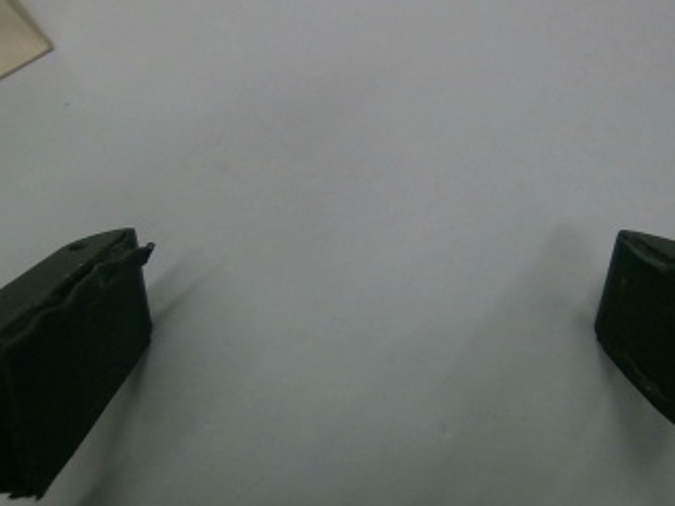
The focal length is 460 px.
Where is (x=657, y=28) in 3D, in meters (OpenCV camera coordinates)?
(0.092, -0.065, 0.130)

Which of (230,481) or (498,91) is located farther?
(498,91)

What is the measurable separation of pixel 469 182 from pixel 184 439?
84 mm

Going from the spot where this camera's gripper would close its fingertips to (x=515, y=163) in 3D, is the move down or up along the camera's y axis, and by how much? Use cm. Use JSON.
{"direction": "up", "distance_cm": 2.4}

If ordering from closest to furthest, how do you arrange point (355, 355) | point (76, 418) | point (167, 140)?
point (76, 418), point (355, 355), point (167, 140)

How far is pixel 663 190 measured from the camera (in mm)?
109

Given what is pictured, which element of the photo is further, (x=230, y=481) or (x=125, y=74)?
(x=125, y=74)

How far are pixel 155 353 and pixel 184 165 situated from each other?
0.05 metres

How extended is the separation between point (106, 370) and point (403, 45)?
109 millimetres

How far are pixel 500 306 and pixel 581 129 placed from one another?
5.4cm

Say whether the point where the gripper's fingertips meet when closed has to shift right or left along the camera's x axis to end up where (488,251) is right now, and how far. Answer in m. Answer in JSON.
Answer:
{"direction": "right", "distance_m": 0.023}

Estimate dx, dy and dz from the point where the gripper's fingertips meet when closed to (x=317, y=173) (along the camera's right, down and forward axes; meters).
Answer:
(-0.016, -0.021, 0.000)

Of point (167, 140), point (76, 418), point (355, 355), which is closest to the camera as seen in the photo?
point (76, 418)

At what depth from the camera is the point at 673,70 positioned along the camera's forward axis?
12.4 centimetres

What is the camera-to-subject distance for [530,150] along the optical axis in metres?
0.11

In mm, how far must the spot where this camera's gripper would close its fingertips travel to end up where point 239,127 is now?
50

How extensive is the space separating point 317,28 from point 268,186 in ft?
0.17

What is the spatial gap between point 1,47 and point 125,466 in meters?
0.12

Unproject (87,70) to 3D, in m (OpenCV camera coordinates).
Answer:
(-0.068, -0.050, 0.125)

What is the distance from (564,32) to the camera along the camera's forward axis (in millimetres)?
129

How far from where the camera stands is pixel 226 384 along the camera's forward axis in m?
0.09

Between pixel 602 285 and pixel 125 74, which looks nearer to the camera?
pixel 602 285

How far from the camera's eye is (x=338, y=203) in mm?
109

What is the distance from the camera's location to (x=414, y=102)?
0.393 feet

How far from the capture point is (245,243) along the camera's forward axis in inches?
4.13

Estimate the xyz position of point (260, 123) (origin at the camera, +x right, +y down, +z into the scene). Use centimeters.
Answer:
(-2.0, -3.3, 11.8)

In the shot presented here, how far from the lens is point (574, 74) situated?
0.12 meters
